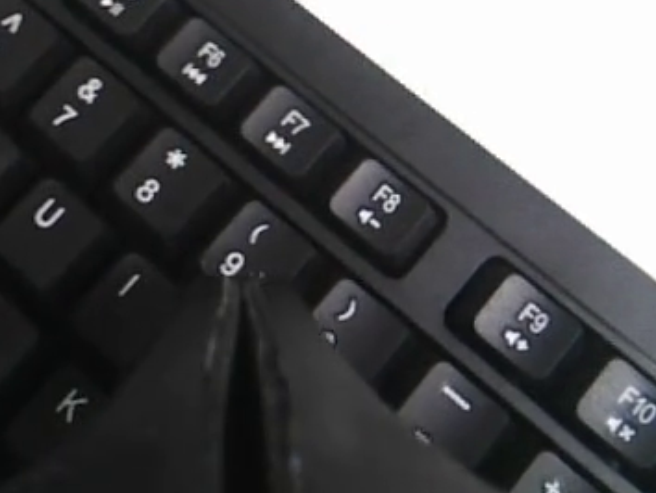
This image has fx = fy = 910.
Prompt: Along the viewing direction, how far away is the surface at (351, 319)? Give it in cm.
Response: Looks like 14.4 cm.

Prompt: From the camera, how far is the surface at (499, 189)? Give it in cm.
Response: 15.2 cm, roughly.

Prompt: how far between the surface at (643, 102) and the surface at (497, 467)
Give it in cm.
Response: Best guess: 7.6 cm.

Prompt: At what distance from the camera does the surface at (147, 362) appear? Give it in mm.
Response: About 92 mm.

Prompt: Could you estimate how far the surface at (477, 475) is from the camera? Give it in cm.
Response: It's 14.4 cm away.

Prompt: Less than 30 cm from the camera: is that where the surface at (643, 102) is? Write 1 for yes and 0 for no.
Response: 1

